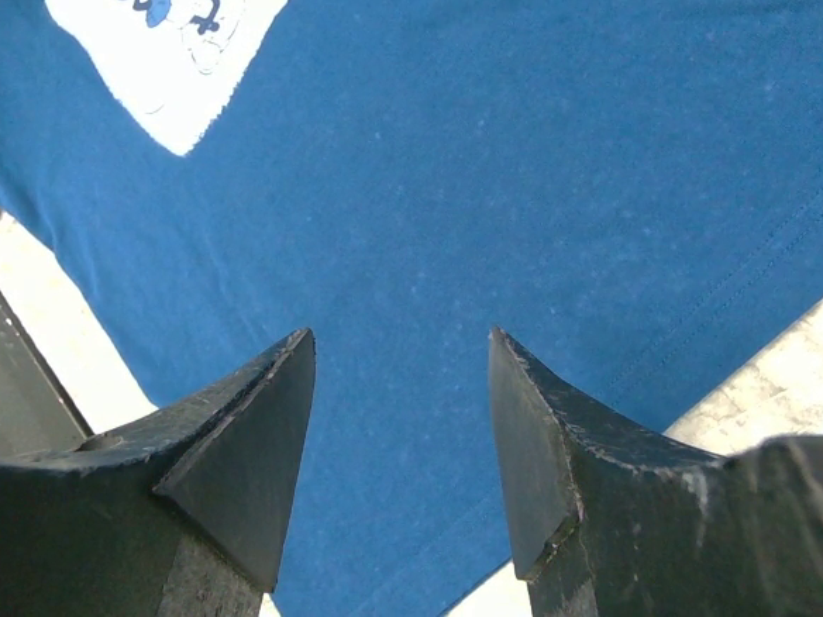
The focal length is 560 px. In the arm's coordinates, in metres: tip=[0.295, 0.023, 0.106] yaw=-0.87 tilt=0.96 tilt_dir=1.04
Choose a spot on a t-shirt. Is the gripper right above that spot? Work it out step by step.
T-shirt: pixel (399, 148)
Spot straight below the gripper: (505, 320)
Offset right in the picture ≈ -0.050 m
Offset up in the picture ≈ 0.077 m
Picture right, in the arm's axes = (cos(yaw), sin(yaw)) = (cos(-0.87), sin(-0.87)) = (0.645, -0.764)
Picture up, in the arm's axes = (-sin(yaw), cos(yaw)) = (0.764, 0.645)
Move = offset right * picture right + offset up * picture up = -0.050 * (0.645, -0.764) + 0.077 * (0.764, 0.645) = (0.027, 0.088) m
New position = tip + move = (0.295, 0.023) + (0.027, 0.088) = (0.322, 0.111) m
Length of the move = sqrt(0.027^2 + 0.088^2) = 0.092 m
Lined up (within 0.02 m)? 0.092 >= 0.02, so no
